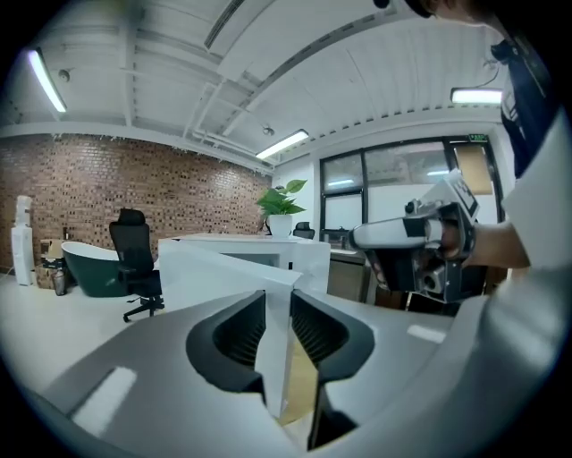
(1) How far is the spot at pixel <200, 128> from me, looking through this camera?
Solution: I'd say 207.0 centimetres.
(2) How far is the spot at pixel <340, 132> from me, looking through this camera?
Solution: I'd say 222.9 centimetres.
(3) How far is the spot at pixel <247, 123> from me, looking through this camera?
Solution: I'd say 210.5 centimetres.
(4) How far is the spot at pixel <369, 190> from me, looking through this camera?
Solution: I'd say 229.9 centimetres.
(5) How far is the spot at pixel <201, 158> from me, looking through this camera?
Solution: I'd say 233.4 centimetres.
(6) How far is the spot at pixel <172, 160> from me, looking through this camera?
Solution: I'd say 193.8 centimetres.
